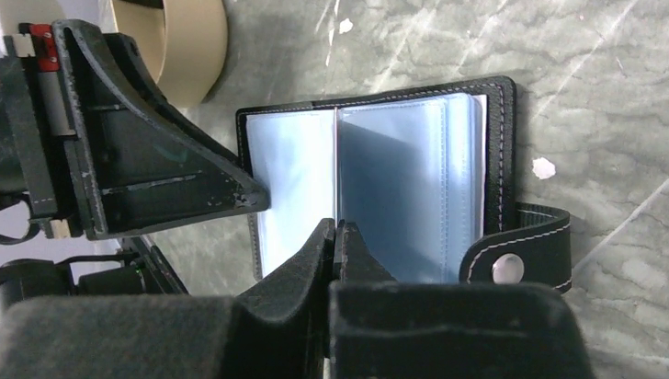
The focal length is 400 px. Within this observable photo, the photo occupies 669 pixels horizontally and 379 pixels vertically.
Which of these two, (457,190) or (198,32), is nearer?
(457,190)

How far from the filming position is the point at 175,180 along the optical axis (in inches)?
8.39

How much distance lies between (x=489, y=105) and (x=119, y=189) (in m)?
0.18

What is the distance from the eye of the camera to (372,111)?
0.546 feet

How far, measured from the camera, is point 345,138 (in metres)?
0.18

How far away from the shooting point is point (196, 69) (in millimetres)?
266

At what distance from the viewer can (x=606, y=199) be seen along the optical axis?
11.1 centimetres

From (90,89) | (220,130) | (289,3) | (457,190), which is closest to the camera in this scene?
(457,190)

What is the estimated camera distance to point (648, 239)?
10.4 cm

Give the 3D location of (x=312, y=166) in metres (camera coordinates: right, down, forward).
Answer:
(-0.010, -0.012, 0.198)

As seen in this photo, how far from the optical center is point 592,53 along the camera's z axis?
11.0 cm

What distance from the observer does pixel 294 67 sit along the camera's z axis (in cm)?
22.1

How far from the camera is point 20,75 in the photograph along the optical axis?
0.564ft

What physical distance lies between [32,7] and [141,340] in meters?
0.22

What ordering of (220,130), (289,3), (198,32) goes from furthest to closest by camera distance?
(220,130) → (198,32) → (289,3)

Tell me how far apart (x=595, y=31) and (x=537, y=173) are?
0.04m

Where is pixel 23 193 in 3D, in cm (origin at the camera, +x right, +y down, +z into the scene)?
(-15.5, 0.2, 20.6)

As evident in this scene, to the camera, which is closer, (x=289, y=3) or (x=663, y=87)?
(x=663, y=87)

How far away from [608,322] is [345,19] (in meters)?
0.16

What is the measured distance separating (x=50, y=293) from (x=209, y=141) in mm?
278

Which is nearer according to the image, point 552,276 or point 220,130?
point 552,276

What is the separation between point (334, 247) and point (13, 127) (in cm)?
15.6

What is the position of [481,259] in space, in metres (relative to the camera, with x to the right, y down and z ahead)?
(0.039, 0.018, 0.103)
